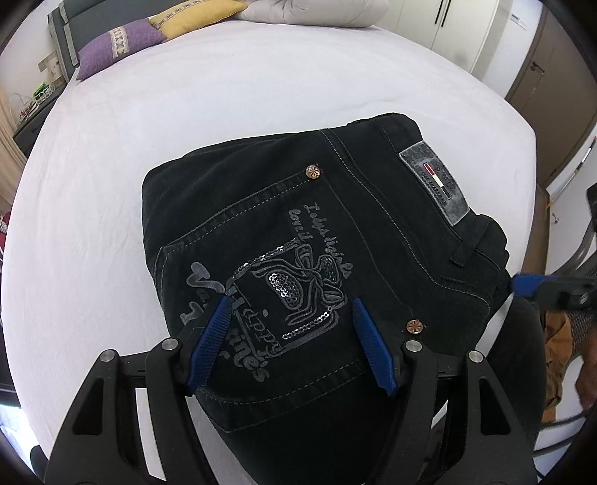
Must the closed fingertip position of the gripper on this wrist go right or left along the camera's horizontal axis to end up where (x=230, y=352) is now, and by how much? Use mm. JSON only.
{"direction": "left", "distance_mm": 33}

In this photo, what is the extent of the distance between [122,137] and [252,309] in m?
0.303

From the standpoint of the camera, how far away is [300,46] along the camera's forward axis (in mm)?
416

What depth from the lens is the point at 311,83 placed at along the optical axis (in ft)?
0.956

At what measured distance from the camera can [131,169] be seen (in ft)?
0.651

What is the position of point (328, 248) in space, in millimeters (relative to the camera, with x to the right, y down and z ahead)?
(21, 4, 133)

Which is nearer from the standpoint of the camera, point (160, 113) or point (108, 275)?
point (108, 275)

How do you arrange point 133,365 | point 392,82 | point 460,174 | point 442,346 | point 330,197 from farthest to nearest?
point 392,82
point 460,174
point 330,197
point 442,346
point 133,365

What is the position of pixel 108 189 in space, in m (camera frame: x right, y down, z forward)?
(-0.198, -0.056, 0.185)

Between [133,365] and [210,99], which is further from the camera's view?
[210,99]

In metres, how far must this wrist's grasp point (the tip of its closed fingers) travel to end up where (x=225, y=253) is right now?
0.048

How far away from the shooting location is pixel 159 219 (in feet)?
0.474

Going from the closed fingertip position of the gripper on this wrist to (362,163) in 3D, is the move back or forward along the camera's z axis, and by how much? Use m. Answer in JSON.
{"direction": "forward", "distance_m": 0.029}

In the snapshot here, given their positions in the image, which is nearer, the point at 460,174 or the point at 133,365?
the point at 133,365

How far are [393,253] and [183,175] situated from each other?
0.160 m

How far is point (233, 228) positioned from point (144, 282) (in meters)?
0.082

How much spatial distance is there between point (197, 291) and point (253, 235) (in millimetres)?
47

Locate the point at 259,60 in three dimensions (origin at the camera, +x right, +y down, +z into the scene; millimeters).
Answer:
(-67, -364, 355)

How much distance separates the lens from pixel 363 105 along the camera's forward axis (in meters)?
0.263

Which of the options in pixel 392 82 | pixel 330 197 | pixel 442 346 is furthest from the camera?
pixel 392 82

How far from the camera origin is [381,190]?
0.151 meters

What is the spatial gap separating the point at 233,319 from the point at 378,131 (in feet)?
0.588

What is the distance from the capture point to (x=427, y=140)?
0.234m

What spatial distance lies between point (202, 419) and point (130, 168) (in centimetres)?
24.7

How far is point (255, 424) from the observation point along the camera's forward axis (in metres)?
0.090

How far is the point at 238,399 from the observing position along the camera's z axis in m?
0.097

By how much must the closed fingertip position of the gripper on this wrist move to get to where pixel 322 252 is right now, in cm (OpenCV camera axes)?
(1.7, -2.9, 0.1)
